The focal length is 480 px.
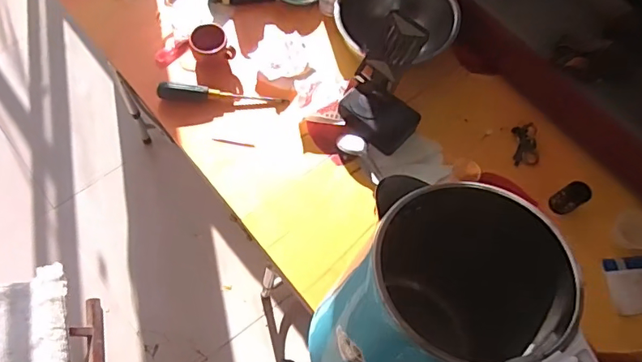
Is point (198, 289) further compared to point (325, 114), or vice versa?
point (198, 289)

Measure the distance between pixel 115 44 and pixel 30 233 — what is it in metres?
0.65

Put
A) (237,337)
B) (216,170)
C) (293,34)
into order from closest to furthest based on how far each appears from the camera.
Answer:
1. (216,170)
2. (293,34)
3. (237,337)

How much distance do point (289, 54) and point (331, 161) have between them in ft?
0.68

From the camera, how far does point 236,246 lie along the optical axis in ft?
4.19

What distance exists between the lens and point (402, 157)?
32.98 inches

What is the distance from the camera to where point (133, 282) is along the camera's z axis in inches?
47.13

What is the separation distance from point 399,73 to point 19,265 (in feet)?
3.48

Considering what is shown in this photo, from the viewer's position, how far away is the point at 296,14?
0.93m

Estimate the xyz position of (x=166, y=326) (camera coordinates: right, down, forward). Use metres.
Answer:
(-0.399, 0.375, 1.172)

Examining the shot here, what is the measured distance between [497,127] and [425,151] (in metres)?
0.13

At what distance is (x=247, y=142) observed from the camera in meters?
0.82

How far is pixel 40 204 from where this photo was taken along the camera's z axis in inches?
48.56

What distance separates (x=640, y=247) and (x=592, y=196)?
0.10 meters

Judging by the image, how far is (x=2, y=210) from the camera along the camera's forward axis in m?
1.21

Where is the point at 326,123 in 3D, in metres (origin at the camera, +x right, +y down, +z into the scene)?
(0.003, -0.093, 0.830)

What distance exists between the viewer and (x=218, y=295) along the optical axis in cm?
121.4

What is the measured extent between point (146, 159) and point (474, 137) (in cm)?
88.3

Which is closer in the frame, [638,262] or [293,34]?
[638,262]

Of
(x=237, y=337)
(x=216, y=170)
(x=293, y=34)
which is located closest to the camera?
(x=216, y=170)

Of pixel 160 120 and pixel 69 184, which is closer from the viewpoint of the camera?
pixel 160 120

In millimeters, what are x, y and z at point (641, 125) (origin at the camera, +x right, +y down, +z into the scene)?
(456, -75, 798)

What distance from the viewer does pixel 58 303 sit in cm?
87.6
